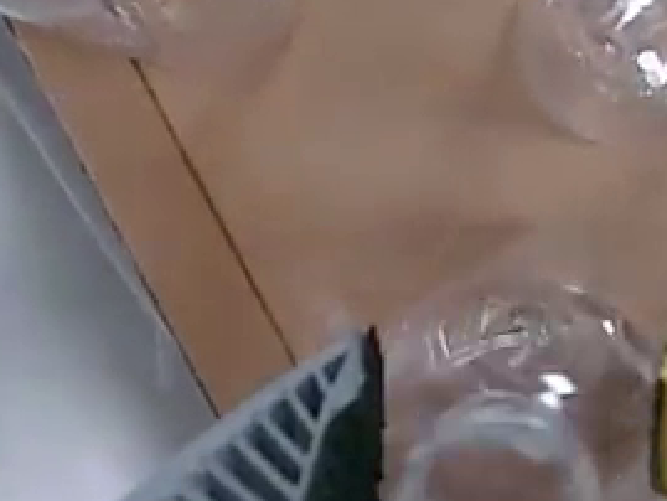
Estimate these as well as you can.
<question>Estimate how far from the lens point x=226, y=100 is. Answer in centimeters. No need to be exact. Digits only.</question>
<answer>21</answer>
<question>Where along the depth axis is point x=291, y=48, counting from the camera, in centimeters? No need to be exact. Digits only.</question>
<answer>21</answer>
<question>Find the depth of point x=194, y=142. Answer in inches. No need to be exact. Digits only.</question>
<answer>8</answer>
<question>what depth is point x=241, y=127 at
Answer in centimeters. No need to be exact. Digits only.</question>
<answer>22</answer>
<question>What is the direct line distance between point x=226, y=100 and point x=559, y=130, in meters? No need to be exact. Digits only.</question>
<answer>0.06</answer>
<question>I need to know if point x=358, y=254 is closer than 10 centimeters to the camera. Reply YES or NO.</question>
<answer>NO</answer>
